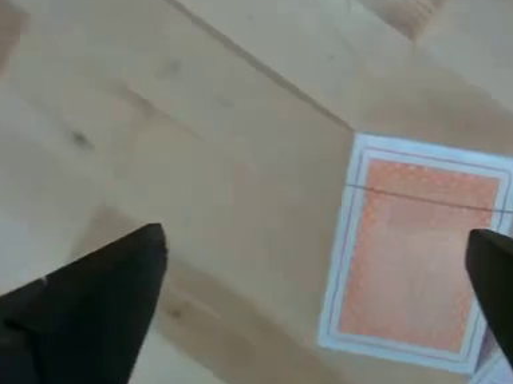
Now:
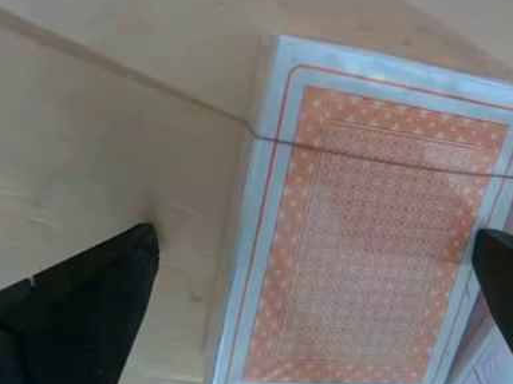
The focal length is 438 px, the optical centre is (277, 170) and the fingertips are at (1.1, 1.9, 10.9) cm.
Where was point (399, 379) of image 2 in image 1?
[443, 346]
